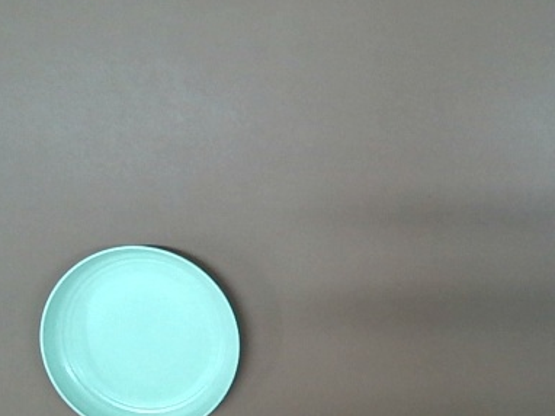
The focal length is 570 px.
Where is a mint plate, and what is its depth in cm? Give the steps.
Position in the image: (140, 342)
Edge pixels: (39, 341), (238, 341)
Span in pixels = 238 - 39 = 199 px
Real span ≈ 19.9 cm
Depth = focal length × real span / span in pixels = 570 × 19.9 / 199 = 57.0 cm
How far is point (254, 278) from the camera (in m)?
0.57
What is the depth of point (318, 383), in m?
0.59
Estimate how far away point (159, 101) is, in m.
0.54
